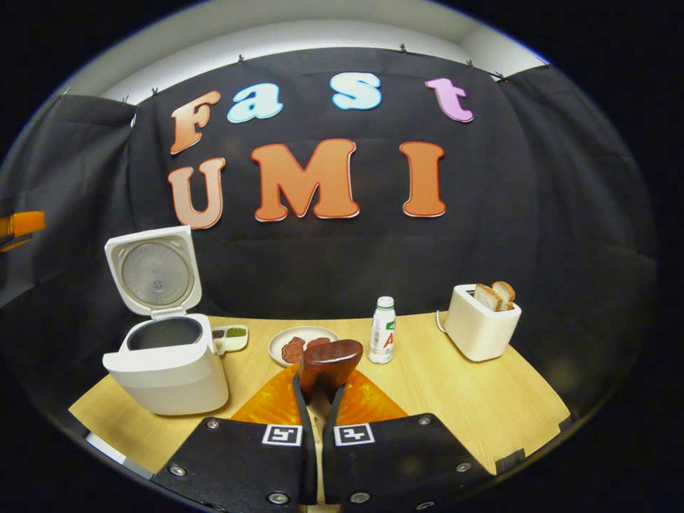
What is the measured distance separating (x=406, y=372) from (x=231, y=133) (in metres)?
1.051

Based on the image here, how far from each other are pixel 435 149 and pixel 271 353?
36.30 inches

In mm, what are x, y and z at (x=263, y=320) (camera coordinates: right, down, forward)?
(-286, 273, 783)

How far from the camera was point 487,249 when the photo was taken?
78.0 cm

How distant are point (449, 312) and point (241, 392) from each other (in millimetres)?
611

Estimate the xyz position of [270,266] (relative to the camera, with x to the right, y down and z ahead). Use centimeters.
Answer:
(-26.1, 4.3, 80.6)

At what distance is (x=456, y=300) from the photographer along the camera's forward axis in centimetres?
57.9

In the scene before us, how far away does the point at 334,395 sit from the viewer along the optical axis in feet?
0.327

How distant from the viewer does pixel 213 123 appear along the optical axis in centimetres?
66.9

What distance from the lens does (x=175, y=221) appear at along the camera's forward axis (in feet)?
2.568

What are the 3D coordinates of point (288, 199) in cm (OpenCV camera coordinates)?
(-17.8, -22.4, 74.5)

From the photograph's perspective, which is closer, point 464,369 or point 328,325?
point 464,369

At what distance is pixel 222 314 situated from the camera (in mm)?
867

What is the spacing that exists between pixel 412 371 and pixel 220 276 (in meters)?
0.783

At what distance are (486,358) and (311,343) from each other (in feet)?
1.574

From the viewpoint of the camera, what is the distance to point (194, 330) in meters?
0.450

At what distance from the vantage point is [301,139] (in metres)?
0.696

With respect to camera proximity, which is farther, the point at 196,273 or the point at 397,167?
the point at 397,167

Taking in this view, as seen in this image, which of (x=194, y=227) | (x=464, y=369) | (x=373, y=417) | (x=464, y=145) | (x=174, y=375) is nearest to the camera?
(x=373, y=417)

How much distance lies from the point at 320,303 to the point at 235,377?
0.457m

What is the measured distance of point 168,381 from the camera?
23.0 cm

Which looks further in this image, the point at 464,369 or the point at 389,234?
the point at 389,234

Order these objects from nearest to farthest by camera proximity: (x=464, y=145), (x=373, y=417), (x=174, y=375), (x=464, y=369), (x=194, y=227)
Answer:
1. (x=373, y=417)
2. (x=174, y=375)
3. (x=464, y=369)
4. (x=464, y=145)
5. (x=194, y=227)
